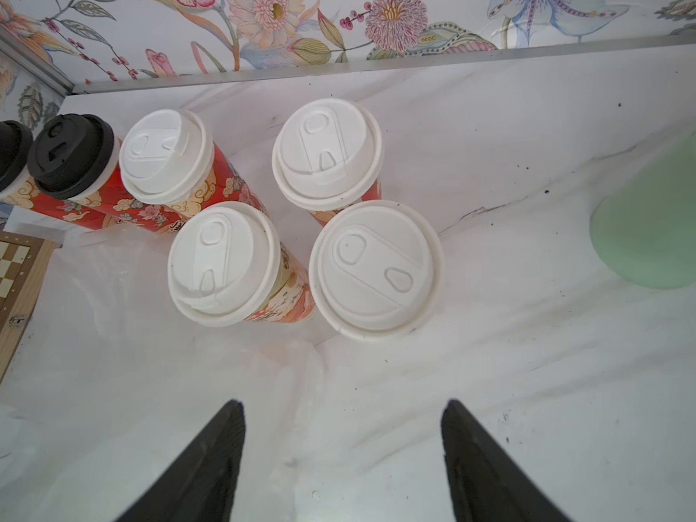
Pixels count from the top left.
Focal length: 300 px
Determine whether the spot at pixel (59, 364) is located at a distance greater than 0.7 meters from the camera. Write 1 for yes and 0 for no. 0
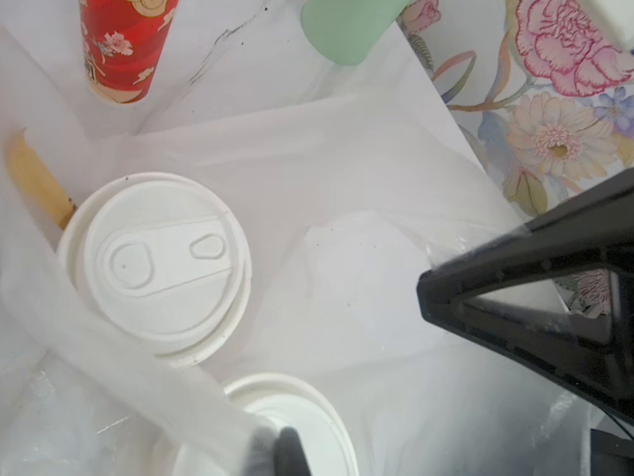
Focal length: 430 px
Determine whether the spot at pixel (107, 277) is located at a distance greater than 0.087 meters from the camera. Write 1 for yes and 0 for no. 1
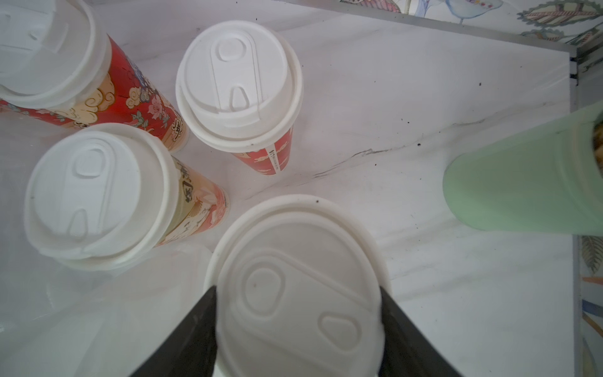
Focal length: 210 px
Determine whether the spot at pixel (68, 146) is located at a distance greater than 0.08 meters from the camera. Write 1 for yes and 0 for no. 1
